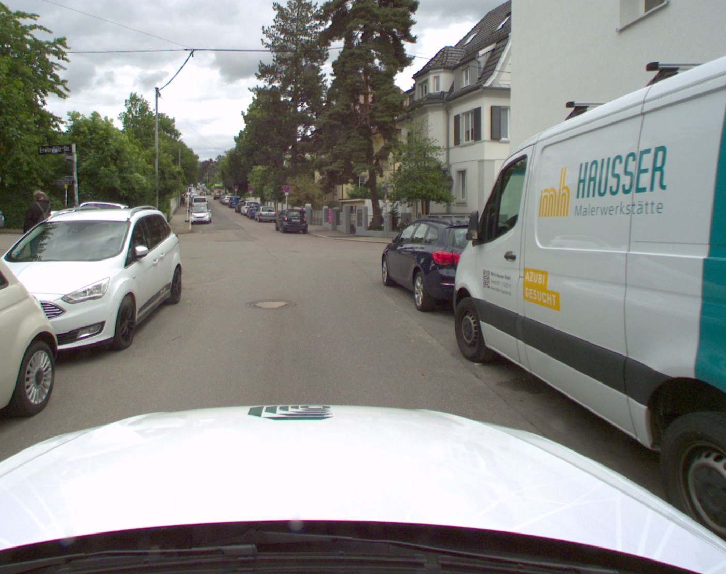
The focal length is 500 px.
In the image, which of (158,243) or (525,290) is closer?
(525,290)

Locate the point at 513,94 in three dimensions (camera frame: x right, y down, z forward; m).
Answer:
(3.67, -4.80, 12.86)

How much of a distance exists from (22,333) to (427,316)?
5669 millimetres

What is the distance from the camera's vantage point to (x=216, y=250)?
1756cm

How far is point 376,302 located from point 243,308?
2.36m

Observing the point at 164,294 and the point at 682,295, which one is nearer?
the point at 682,295

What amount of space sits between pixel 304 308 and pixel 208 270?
17.0ft

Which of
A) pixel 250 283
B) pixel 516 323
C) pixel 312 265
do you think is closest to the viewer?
pixel 516 323

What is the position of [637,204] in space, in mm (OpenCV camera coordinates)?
(1471, -468, 3003)

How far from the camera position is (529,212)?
13.8ft

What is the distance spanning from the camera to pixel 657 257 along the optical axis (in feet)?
9.33

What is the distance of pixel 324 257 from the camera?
1668 centimetres

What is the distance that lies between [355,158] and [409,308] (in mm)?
22195

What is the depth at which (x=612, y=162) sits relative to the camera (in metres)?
3.23

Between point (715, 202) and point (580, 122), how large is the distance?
1330mm

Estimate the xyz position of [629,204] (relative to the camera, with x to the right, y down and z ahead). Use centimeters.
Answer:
(145, -47, 305)

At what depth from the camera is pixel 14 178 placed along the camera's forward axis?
71.8 ft

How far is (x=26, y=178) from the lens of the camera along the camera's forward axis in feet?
71.8

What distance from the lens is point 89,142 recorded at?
82.5ft

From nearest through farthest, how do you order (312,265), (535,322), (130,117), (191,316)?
(535,322) < (191,316) < (312,265) < (130,117)

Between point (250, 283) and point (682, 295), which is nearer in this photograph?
point (682, 295)

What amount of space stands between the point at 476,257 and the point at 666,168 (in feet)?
8.83

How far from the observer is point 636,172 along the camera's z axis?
3.00 m
